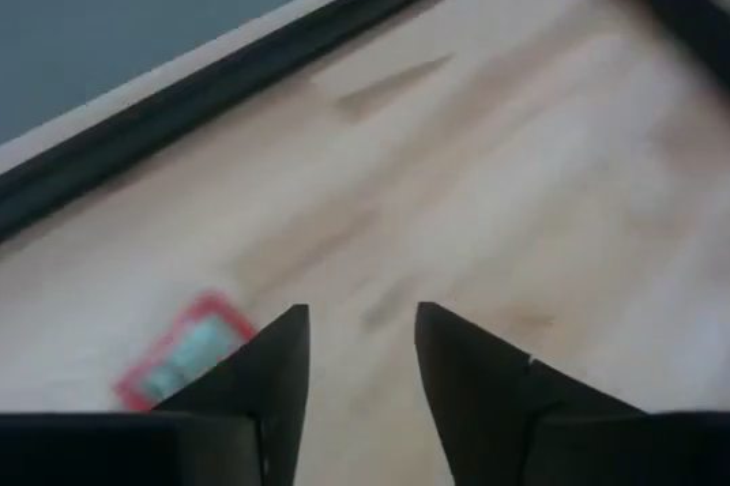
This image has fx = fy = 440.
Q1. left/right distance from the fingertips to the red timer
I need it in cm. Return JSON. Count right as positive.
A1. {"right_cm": -7.0}

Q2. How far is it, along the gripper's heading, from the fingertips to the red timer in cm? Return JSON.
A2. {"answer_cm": 9.9}

